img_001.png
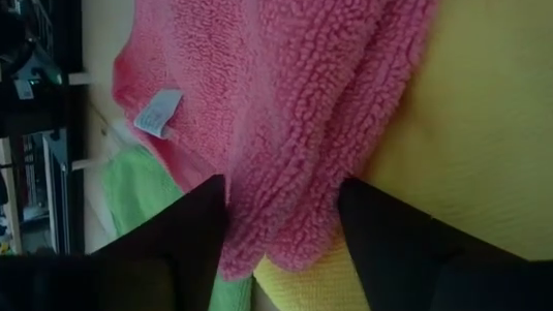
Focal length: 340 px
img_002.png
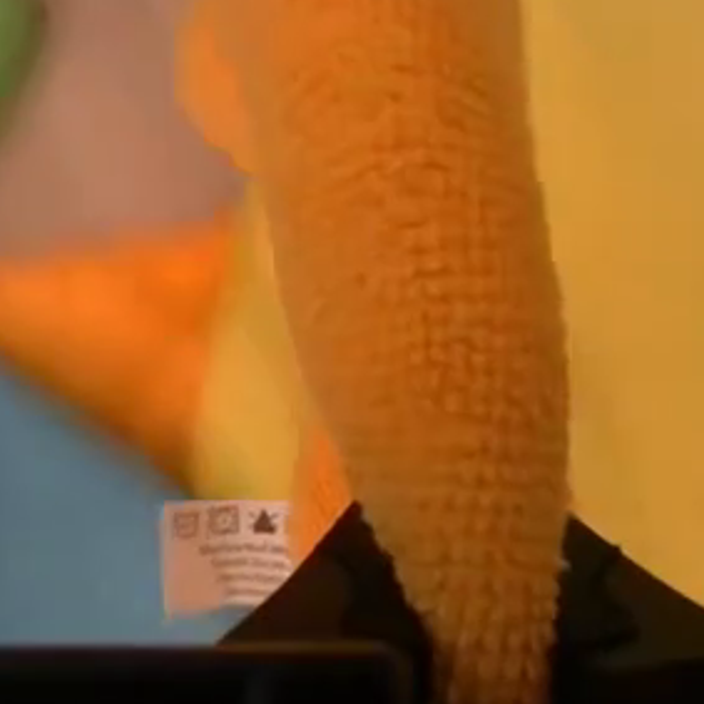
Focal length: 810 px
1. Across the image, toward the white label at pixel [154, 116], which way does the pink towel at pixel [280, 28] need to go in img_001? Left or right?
left
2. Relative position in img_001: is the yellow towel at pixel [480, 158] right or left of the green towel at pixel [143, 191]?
right
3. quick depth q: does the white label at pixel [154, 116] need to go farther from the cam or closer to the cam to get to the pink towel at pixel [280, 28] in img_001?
closer
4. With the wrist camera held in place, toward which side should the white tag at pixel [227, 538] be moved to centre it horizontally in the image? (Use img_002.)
right
